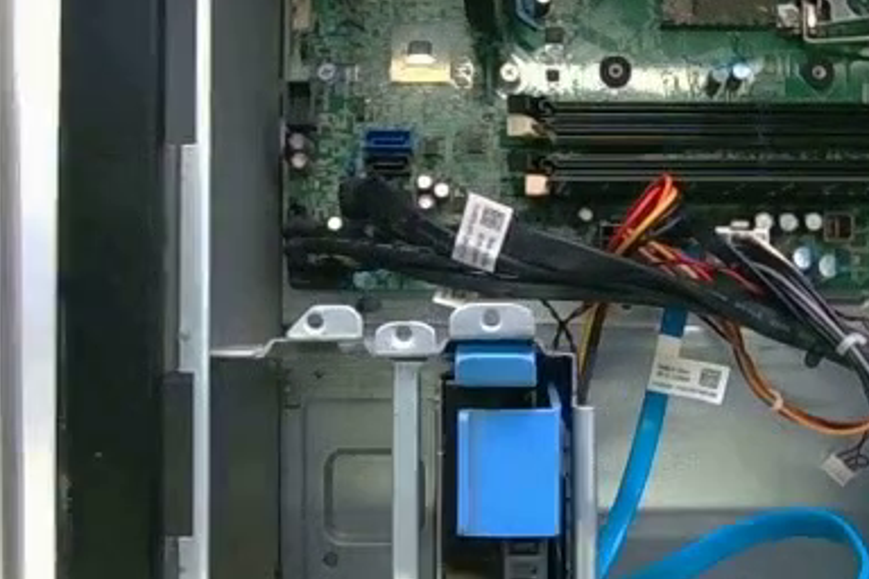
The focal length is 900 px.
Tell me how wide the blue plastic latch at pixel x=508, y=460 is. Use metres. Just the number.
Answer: 0.021
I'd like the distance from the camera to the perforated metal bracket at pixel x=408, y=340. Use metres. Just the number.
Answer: 0.186
